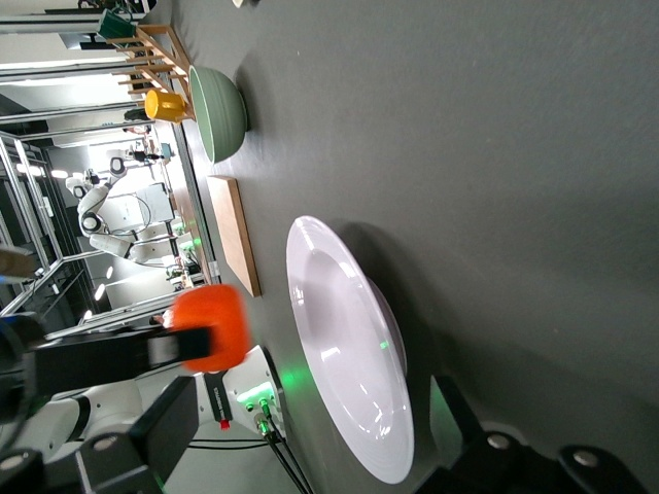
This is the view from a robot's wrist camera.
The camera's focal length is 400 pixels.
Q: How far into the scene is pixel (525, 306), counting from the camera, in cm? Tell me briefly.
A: Approximately 17.8 cm.
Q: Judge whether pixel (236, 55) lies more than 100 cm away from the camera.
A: No
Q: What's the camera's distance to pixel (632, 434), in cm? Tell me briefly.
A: Approximately 14.7 cm.
